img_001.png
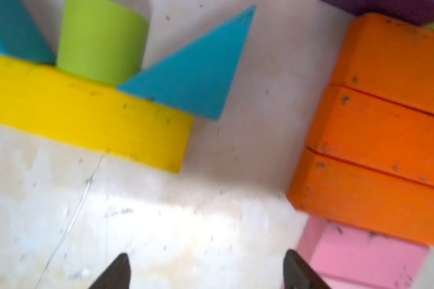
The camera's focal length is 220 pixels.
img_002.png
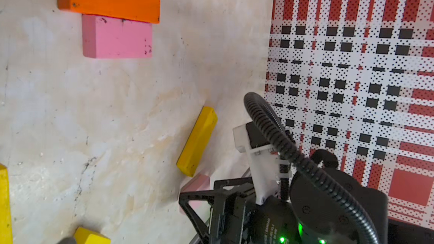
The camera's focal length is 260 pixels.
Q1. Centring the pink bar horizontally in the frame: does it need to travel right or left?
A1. Right.

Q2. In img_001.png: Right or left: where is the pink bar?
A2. Right.

